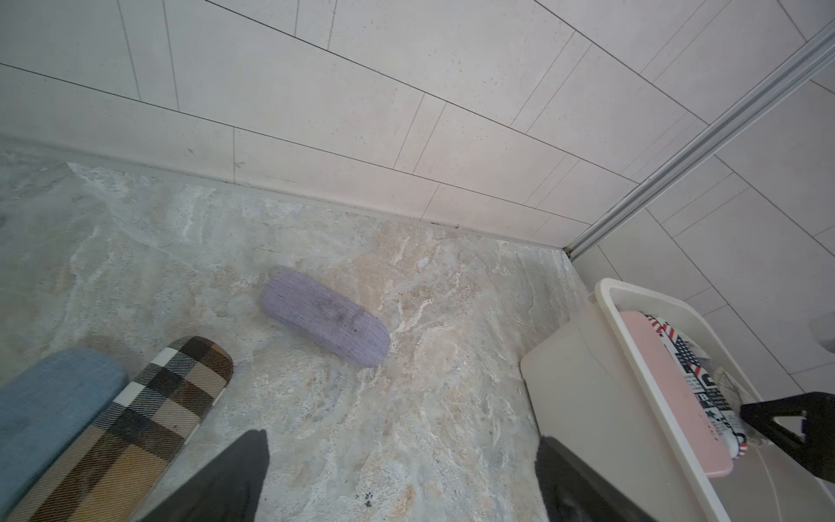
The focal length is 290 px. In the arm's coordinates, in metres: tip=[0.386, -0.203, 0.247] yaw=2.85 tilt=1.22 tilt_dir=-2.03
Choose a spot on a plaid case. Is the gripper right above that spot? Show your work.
Plaid case: pixel (135, 428)
Spot straight below the gripper: (296, 506)
Offset right in the picture ~ -0.131 m
Offset up in the picture ~ 0.038 m
Picture right, in the arm's axes = (cos(yaw), sin(yaw)) = (cos(2.85), sin(2.85)) = (-0.958, 0.287)
Picture up, in the arm's axes = (-sin(yaw), cos(yaw)) = (-0.287, -0.958)
Move = offset right * picture right + offset up * picture up = -0.131 * (-0.958, 0.287) + 0.038 * (-0.287, -0.958) = (0.115, -0.074) m
Target = tip + move = (0.386, -0.203) + (0.115, -0.074) = (0.501, -0.277) m
Distance to move = sqrt(0.115**2 + (-0.074)**2) = 0.137 m
Lined up (within 0.02 m)? 0.137 >= 0.02, so no
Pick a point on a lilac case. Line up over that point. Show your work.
Lilac case: pixel (325, 329)
Spot straight below the gripper: (296, 506)
Offset right in the picture ~ -0.009 m, after correcting for the viewing angle (in raw pixels, the point is right of the landing spot)
Offset up in the picture ~ 0.147 m
Picture right, in the arm's axes = (cos(yaw), sin(yaw)) = (cos(2.85), sin(2.85)) = (-0.958, 0.287)
Picture up, in the arm's axes = (-sin(yaw), cos(yaw)) = (-0.287, -0.958)
Move = offset right * picture right + offset up * picture up = -0.009 * (-0.958, 0.287) + 0.147 * (-0.287, -0.958) = (-0.034, -0.143) m
Target = tip + move = (0.386, -0.203) + (-0.034, -0.143) = (0.352, -0.346) m
Distance to move = sqrt((-0.034)**2 + (-0.143)**2) = 0.147 m
Lined up to begin with (within 0.02 m)? 0.147 >= 0.02, so no
